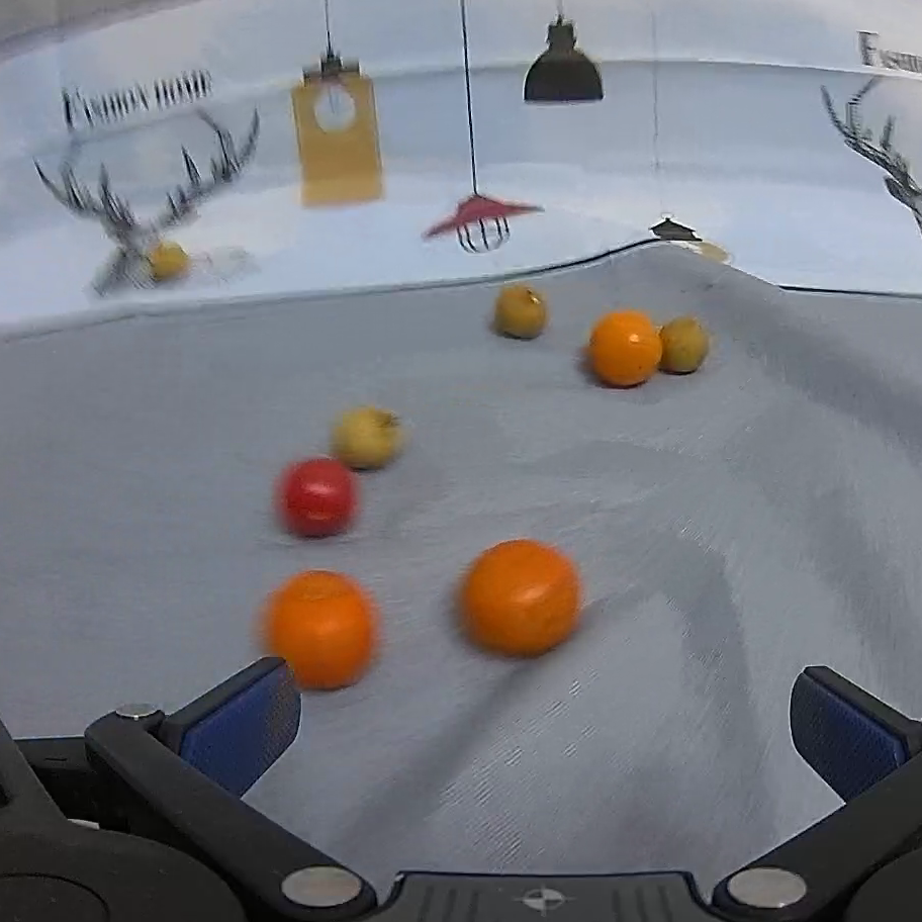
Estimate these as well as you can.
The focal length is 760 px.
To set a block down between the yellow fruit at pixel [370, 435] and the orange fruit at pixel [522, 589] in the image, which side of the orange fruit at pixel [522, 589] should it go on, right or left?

Left.

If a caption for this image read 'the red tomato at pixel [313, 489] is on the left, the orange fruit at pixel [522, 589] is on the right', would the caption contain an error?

No.

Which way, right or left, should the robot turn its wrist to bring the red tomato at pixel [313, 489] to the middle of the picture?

Left.

